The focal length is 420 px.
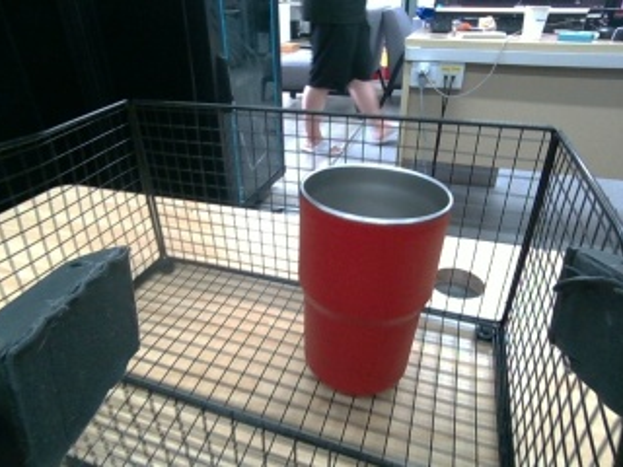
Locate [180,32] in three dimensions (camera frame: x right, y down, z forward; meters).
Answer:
(-0.397, -0.608, 1.266)

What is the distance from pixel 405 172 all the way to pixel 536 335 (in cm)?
12.1

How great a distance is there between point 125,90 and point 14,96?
320 mm

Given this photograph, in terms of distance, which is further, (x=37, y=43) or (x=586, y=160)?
(x=586, y=160)

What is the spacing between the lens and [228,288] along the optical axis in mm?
395

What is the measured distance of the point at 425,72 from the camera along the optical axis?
141.2cm

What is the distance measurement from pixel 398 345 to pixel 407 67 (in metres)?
1.352

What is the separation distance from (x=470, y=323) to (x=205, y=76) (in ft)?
4.109

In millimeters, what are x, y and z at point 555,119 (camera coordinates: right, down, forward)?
(799, -373, 1386)

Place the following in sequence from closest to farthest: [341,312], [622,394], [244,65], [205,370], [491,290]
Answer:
[622,394] < [341,312] < [205,370] < [491,290] < [244,65]

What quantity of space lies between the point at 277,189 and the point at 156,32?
918mm

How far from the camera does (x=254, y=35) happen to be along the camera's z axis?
1719mm

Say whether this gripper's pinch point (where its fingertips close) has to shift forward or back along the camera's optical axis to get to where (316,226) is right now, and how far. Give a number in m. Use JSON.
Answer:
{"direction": "forward", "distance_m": 0.110}

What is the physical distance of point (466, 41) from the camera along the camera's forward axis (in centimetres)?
134.9

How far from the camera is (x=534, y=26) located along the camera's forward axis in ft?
4.498

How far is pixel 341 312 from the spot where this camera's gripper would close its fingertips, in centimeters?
13.1

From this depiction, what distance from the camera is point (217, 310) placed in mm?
367

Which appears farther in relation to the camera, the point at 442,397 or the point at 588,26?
the point at 588,26

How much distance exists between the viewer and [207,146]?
1421 millimetres

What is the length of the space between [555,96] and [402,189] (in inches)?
53.82

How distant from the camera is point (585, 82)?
51.92 inches

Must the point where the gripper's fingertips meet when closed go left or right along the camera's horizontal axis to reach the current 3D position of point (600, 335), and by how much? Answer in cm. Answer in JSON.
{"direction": "right", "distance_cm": 4.5}

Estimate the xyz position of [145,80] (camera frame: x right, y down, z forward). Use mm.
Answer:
(-542, -497, 1365)

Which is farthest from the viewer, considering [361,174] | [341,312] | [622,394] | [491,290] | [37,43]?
[37,43]

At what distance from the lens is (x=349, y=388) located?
27.1 cm

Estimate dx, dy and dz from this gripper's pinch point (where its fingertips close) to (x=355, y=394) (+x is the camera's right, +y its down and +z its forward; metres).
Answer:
(0.021, 0.097, 0.161)
